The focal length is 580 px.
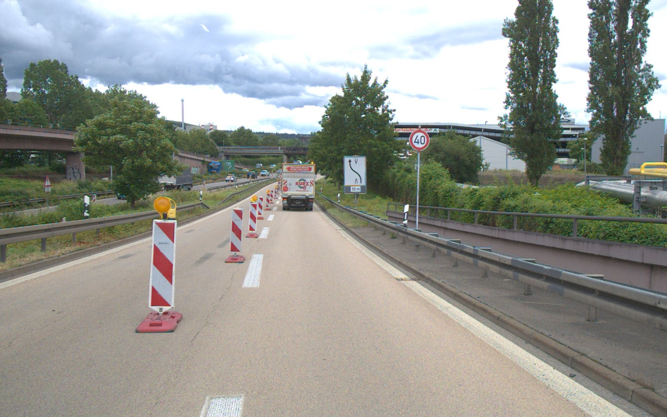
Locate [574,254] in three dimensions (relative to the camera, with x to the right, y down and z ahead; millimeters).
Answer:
(3960, 715, 9534)

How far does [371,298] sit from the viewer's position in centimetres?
961

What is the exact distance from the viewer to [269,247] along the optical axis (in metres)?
18.5

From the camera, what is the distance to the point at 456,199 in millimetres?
32304

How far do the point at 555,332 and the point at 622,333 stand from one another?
0.69 metres

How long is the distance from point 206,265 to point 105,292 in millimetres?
4042

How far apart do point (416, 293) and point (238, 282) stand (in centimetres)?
338

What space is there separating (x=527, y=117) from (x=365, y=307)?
5895cm

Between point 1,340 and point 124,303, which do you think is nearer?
point 1,340

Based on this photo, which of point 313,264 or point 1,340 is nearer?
point 1,340

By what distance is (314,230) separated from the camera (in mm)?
26807

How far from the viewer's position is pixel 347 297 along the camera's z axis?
9711 millimetres

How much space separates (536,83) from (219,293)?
58296 mm

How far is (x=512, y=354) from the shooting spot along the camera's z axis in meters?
6.13

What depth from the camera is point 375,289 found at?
10.6 meters

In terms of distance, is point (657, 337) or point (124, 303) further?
point (124, 303)

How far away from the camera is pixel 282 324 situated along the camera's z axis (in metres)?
7.49

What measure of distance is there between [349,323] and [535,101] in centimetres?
6013

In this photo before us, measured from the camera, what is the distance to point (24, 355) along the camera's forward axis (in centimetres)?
591

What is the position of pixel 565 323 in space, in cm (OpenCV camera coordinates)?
(280, 132, 699)

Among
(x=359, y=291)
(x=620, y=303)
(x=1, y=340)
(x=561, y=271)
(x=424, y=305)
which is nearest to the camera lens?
(x=620, y=303)

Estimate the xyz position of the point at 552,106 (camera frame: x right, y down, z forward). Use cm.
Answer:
(2348, -1043, 6206)

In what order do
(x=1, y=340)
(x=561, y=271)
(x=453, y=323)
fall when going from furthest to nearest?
(x=561, y=271), (x=453, y=323), (x=1, y=340)
